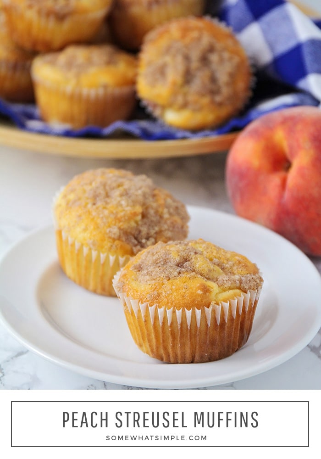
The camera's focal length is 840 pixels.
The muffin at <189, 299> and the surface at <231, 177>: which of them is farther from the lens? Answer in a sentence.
Comparing the muffin at <189, 299> with the surface at <231, 177>, the object at greater depth is the surface at <231, 177>.
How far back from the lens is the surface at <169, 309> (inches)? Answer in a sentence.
The surface at <169, 309> appears at a camera distance of 15.9 inches.
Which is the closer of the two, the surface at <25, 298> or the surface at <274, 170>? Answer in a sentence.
Between the surface at <25, 298> and the surface at <274, 170>, the lens is nearest to the surface at <25, 298>.
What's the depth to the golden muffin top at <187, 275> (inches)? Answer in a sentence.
The range from the camera to the golden muffin top at <187, 275> is 16.1 inches.
